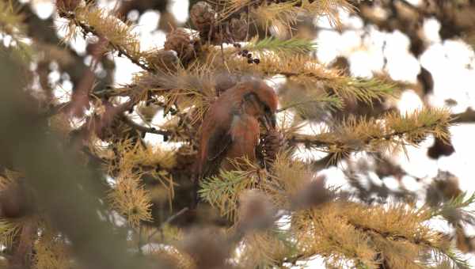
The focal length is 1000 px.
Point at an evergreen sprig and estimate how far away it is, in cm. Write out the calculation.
Location: (281, 45)
Edge pixels: (245, 45), (316, 46)
Apparent span = √((316 - 245)² + (46 - 45)²) = 71 px
True span ≈ 6.6 cm
Depth = focal length × true span / apparent span = 1000 × 6.6 / 71 = 93.0 cm
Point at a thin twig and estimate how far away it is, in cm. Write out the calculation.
Location: (144, 127)
Edge pixels: (122, 118), (170, 134)
Apparent span = √((170 - 122)² + (134 - 118)²) = 51 px
True span ≈ 5.4 cm
Depth = focal length × true span / apparent span = 1000 × 5.4 / 51 = 105.9 cm
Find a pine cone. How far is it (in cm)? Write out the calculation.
Location: (180, 44)
Edge pixels: (170, 32), (191, 58)
Apparent span = √((191 - 170)² + (58 - 32)²) = 33 px
True span ≈ 3.3 cm
Depth = focal length × true span / apparent span = 1000 × 3.3 / 33 = 100.0 cm
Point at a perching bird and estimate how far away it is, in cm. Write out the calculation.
Location: (234, 126)
Edge pixels: (196, 183), (265, 84)
Apparent span = √((265 - 196)² + (183 - 84)²) = 121 px
True span ≈ 11.9 cm
Depth = focal length × true span / apparent span = 1000 × 11.9 / 121 = 98.3 cm
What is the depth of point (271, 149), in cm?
96.5
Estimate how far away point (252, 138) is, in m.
0.99
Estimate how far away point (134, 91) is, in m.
0.96
